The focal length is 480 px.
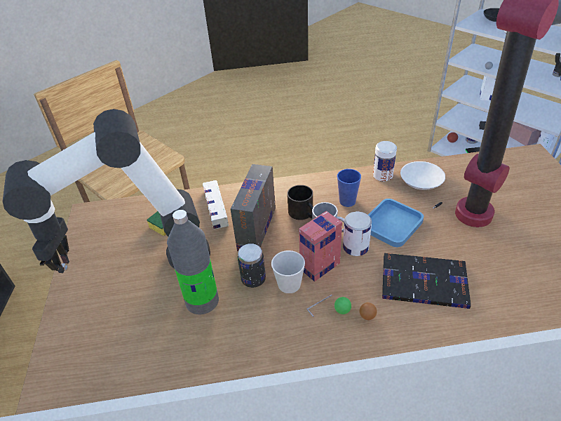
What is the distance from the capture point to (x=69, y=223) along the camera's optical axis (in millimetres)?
1502

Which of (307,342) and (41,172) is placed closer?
(41,172)

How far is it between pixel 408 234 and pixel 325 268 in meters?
0.275

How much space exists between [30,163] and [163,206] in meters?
0.310

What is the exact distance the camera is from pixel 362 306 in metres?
1.170

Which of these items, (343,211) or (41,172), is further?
(343,211)

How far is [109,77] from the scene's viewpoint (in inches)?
89.56

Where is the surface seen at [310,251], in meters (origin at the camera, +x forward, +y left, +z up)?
(1.219, -0.076, -0.105)

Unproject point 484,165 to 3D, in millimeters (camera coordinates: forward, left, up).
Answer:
(1277, -548, 121)

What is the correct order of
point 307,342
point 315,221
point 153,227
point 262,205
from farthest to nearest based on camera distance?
point 153,227 > point 262,205 > point 315,221 > point 307,342

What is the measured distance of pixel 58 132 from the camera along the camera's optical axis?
219.6 centimetres

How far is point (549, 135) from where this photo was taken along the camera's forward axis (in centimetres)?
257.3

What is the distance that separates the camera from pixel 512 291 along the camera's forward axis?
1.228 metres

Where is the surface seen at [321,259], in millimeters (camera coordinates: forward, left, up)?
(1244, -107, -127)

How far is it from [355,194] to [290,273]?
343 millimetres

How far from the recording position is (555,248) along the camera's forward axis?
1.329m

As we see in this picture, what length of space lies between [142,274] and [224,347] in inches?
13.64

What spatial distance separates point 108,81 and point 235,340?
5.324ft

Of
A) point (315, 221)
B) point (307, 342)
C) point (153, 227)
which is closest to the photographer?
point (307, 342)

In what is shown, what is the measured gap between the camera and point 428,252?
1.340m

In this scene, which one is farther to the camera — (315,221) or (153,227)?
(153,227)

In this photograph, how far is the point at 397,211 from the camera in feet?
4.805

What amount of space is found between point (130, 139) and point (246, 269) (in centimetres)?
43.5
